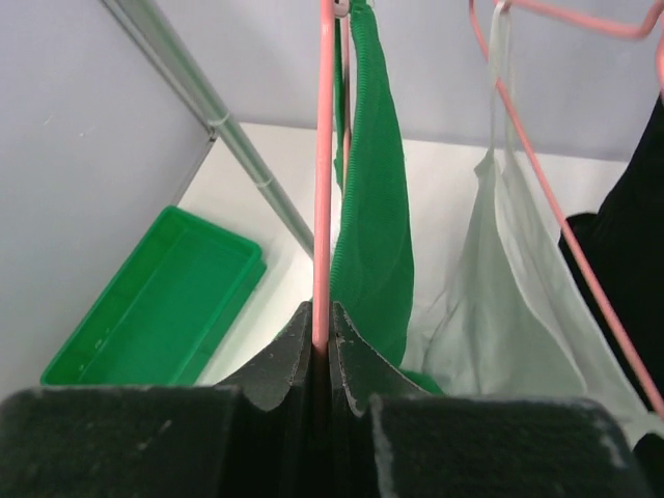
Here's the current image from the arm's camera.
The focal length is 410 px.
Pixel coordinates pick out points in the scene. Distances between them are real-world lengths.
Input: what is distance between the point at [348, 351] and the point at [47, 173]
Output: 774 millimetres
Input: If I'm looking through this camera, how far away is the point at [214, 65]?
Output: 773 millimetres
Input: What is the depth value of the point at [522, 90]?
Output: 566 millimetres
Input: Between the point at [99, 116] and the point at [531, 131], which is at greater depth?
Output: the point at [99, 116]
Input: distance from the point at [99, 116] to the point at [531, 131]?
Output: 742 millimetres
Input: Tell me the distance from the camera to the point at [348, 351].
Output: 96 millimetres
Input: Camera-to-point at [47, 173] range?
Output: 678 millimetres
